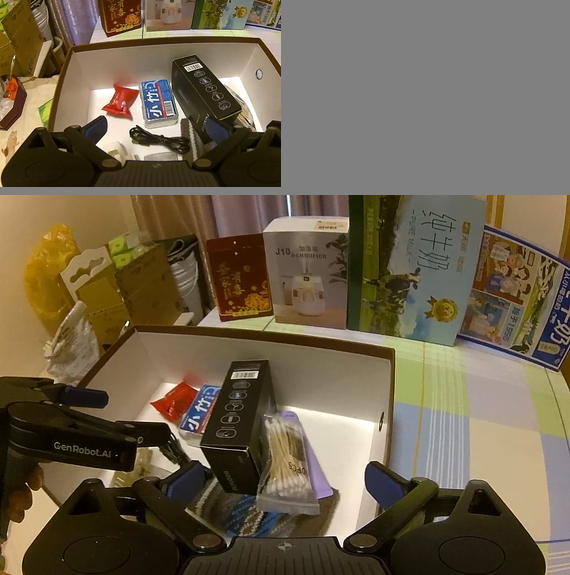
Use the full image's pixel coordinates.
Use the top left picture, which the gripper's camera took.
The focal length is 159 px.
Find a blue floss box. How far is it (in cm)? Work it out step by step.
Position in the image: (160, 102)
Edge pixels: (154, 80), (162, 126)
Size in pixels = √((162 − 154)² + (126 − 80)²) = 47 px
Physical size ≈ 8.6 cm
Distance = focal length × physical size ÷ size in pixels = 159 × 8.6 ÷ 47 = 29.1 cm
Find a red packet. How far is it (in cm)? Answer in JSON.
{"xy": [120, 102], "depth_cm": 26.7}
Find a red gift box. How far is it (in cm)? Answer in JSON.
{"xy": [120, 5], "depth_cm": 37.2}
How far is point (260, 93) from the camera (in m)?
0.272
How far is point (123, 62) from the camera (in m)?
0.261
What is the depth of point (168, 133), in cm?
26.1
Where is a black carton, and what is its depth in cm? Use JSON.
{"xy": [203, 88], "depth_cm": 21.4}
